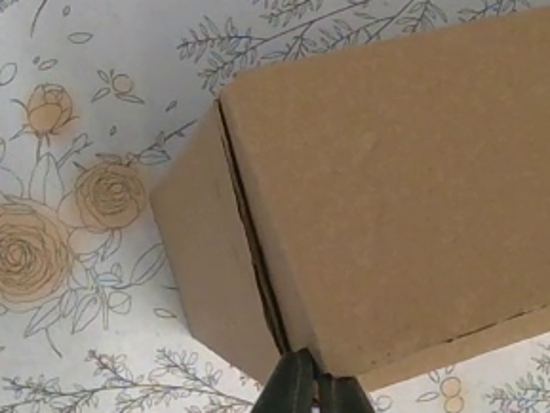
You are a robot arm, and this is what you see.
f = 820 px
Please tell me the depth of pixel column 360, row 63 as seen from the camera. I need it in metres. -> 0.157 metres.
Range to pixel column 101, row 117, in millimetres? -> Its depth is about 327 millimetres.
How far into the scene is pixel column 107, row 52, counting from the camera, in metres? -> Somewhere near 0.330 metres.
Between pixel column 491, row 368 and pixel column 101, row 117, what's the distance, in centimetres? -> Looks like 19.7 centimetres.
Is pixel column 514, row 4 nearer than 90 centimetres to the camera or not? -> Yes
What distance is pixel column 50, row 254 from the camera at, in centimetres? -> 32.0 centimetres from the camera.
